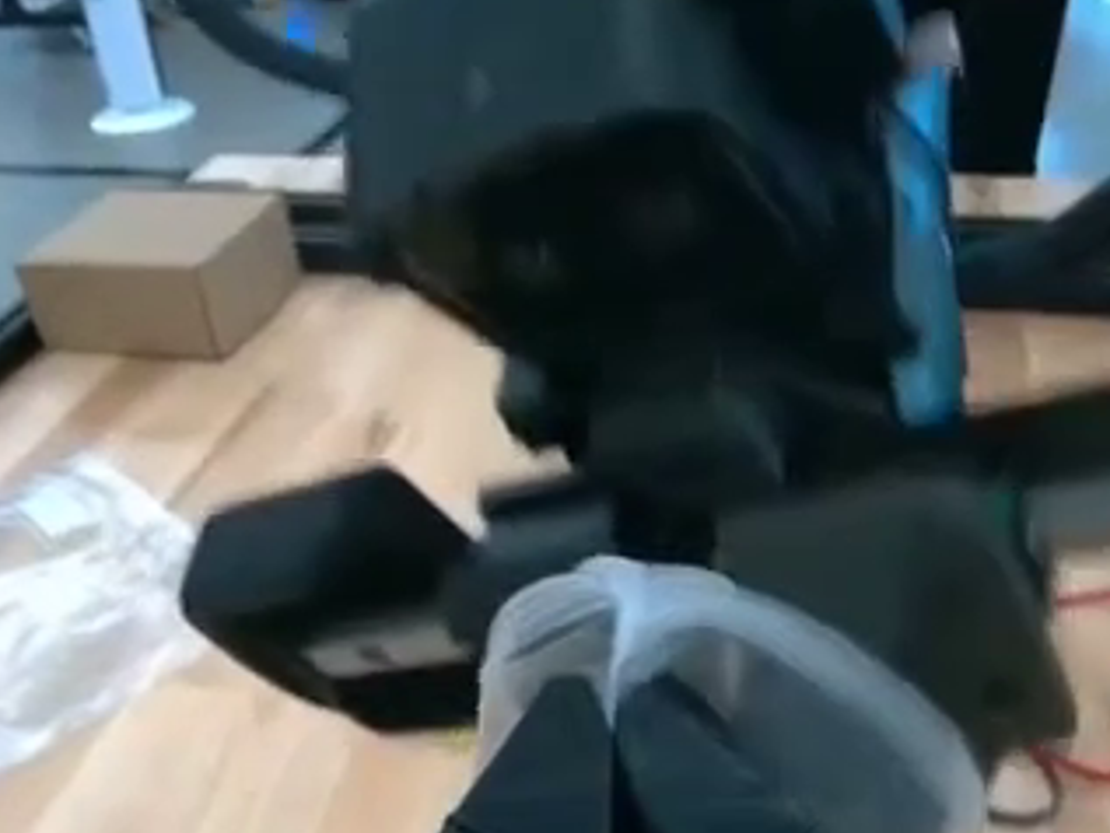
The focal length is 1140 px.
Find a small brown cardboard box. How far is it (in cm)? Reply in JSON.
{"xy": [159, 278], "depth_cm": 56.3}
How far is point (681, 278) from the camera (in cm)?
14.2
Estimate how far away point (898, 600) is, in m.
0.13
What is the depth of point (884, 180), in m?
0.15
